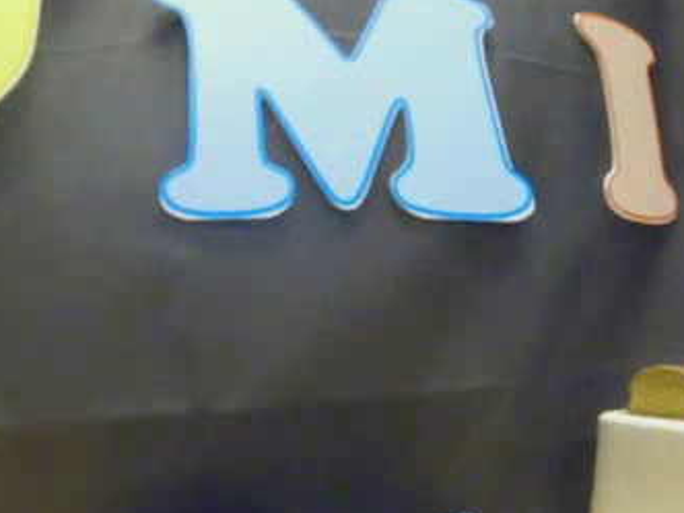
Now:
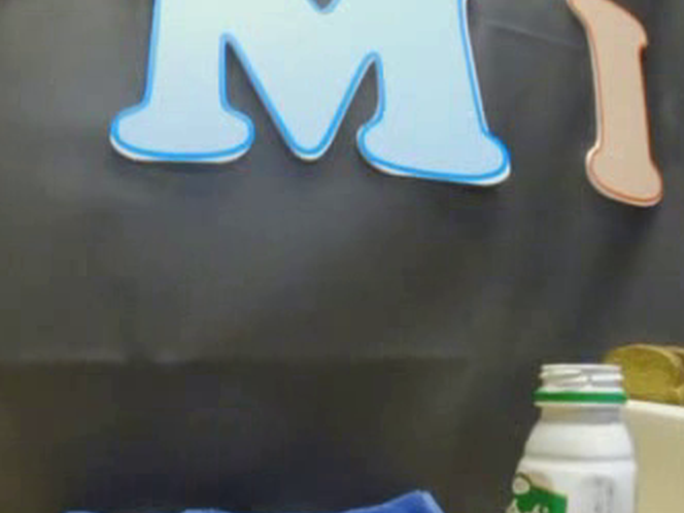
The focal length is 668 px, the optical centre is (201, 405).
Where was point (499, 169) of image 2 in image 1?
[525, 205]
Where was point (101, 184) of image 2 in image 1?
[154, 243]
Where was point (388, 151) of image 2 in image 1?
[421, 196]
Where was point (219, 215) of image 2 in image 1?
[267, 268]
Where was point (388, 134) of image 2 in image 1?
[419, 179]
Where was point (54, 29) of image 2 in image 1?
[93, 87]
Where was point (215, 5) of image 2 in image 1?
[246, 58]
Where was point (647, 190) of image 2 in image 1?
[663, 209]
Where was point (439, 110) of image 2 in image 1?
[466, 151]
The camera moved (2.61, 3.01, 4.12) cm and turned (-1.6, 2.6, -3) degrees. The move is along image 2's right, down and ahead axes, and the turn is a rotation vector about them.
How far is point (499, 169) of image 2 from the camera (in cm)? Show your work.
In image 1: (525, 205)
Lens distortion: too large to triangulate
Depth by eye ~ 58.6 cm
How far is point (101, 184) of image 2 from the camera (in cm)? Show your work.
In image 1: (154, 243)
Lens distortion: too large to triangulate
Depth by eye ~ 55.8 cm
